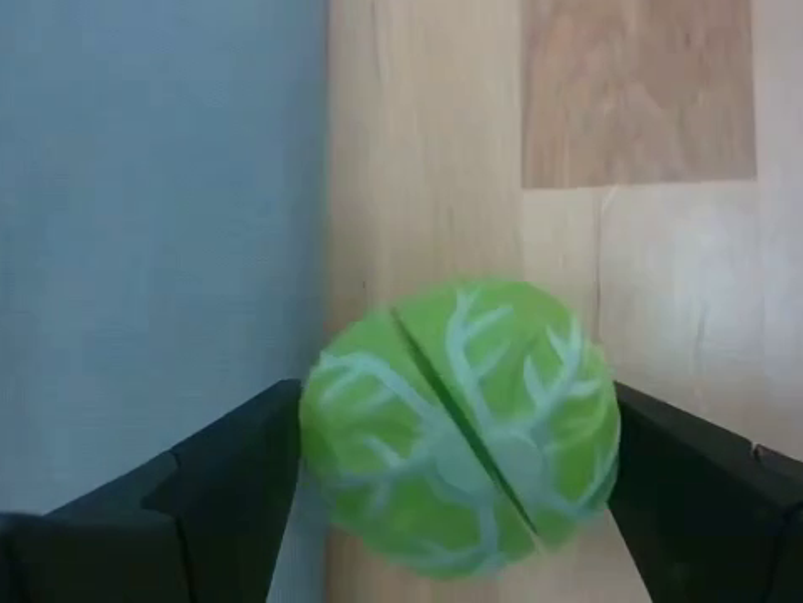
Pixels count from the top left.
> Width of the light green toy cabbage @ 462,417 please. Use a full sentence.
The light green toy cabbage @ 462,417 is roughly 4.8 cm across.
